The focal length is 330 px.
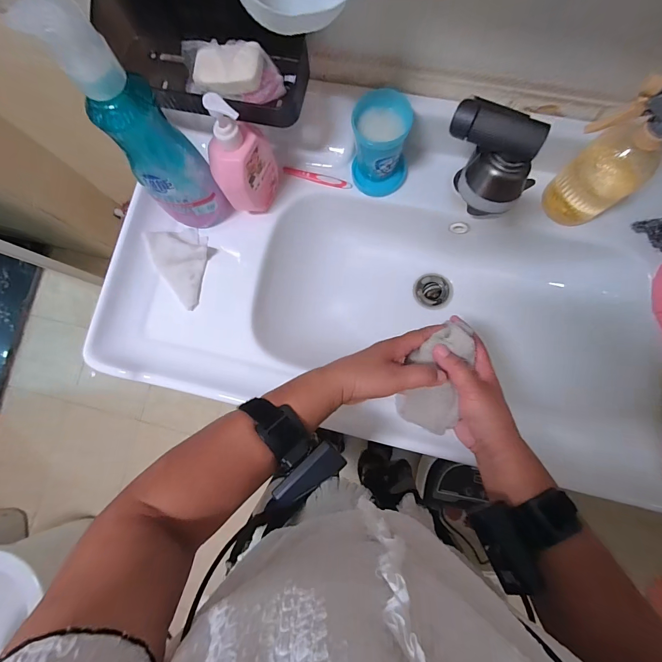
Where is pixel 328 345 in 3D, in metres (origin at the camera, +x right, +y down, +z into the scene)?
(-0.004, 0.026, 0.600)

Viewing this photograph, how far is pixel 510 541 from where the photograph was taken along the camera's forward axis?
28.9cm

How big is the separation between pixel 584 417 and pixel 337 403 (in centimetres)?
42.8

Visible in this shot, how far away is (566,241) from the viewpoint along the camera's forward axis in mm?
498

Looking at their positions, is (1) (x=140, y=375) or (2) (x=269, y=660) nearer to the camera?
(2) (x=269, y=660)

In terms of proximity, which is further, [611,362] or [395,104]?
[611,362]

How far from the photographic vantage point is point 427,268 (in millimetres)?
621

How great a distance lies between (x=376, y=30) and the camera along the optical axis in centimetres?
41.9

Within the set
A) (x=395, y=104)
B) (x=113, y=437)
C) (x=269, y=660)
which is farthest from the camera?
(x=113, y=437)

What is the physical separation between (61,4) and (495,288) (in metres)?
0.617

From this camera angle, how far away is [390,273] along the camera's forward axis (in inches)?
24.66

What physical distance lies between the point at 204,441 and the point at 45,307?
5.245 ft

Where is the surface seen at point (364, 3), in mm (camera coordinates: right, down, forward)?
(41, -396, 404)

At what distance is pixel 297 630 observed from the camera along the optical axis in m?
0.168

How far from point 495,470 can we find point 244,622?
264 mm

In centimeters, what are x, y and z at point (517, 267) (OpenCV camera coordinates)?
(30.9, -10.6, 55.5)

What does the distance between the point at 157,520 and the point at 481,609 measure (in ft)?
0.722

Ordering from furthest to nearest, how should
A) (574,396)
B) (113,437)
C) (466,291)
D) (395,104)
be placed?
(113,437)
(466,291)
(574,396)
(395,104)

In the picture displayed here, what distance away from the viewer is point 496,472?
0.332 metres

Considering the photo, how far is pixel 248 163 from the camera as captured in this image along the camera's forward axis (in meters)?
0.479

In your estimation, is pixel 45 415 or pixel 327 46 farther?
pixel 45 415

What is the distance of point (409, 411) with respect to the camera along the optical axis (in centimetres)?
39.6

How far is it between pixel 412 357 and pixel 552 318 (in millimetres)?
313
